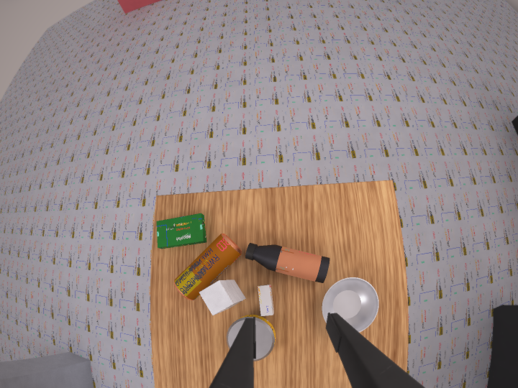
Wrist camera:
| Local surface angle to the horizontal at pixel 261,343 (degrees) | 0 |
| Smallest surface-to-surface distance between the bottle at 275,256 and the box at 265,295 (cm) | 2.5 |
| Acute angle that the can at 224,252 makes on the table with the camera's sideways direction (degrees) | 45 |
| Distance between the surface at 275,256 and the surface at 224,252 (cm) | 8.9 |
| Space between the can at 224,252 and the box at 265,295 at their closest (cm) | 6.1 |
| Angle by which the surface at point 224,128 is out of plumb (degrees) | 90 |
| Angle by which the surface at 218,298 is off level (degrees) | 0 |
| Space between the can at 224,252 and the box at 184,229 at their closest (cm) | 1.9 |
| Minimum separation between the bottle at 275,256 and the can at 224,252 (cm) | 0.9 |
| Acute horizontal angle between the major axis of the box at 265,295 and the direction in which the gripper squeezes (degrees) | 84 |
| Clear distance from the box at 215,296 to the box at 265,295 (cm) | 2.8 |
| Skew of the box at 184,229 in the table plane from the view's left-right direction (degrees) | 9 |
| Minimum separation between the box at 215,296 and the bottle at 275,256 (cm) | 4.7 |
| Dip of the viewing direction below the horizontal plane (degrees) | 69 |
